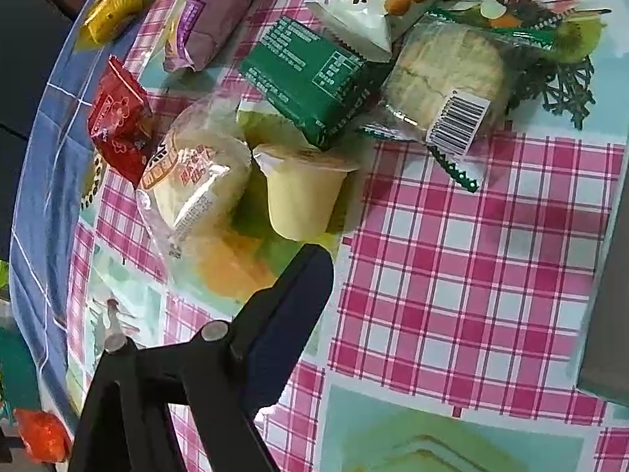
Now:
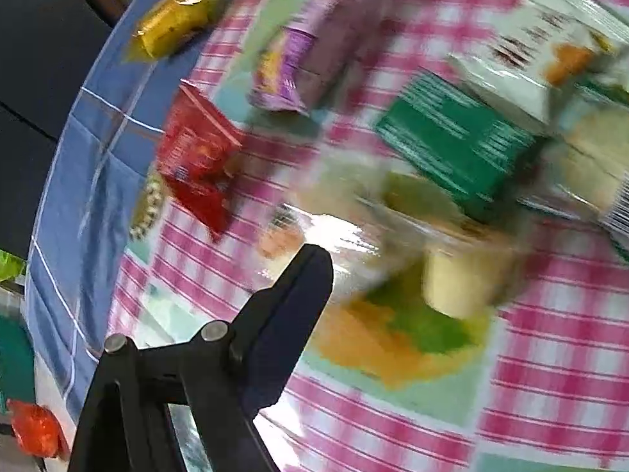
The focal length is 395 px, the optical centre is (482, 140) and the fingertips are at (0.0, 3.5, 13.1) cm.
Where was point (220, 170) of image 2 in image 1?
[135, 129]
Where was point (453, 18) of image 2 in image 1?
out of view
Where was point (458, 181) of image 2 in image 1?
[295, 110]
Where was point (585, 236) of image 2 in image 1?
[421, 159]
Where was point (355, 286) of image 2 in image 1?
[205, 210]
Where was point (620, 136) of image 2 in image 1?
[452, 54]
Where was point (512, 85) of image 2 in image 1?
[361, 20]
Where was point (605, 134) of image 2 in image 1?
[437, 54]
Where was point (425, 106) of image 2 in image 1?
[277, 46]
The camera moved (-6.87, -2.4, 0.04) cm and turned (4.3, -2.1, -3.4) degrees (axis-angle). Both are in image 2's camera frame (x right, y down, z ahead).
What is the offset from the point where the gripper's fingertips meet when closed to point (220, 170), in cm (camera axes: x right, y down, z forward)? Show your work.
Match in image 1: (135, 129)
Lens distortion: too large to triangulate
Depth by eye ≈ 19.1 cm
Right of the camera ≈ -15.2 cm
Down from the camera ≈ 1.8 cm
From the fingertips = (right, down, depth) − fingertips = (-15.2, 1.8, 19.1) − (0.0, 3.5, 13.1) = (-15.2, -1.7, 6.0) cm
Between the fingers? no
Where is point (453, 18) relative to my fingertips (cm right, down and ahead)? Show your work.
Match in image 1: out of view, so can't triangulate
Depth by eye ≈ 24.1 cm
Right of the camera ≈ -1.8 cm
Down from the camera ≈ -7.7 cm
From the fingertips = (right, down, depth) − fingertips = (-1.8, -7.7, 24.1) − (0.0, 3.5, 13.1) = (-1.8, -11.2, 11.0) cm
Between the fingers? no
